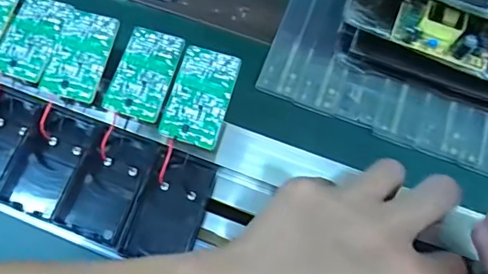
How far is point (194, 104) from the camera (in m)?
0.301
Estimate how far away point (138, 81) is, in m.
0.311
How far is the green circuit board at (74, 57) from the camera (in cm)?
31.8
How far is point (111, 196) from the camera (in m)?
0.299
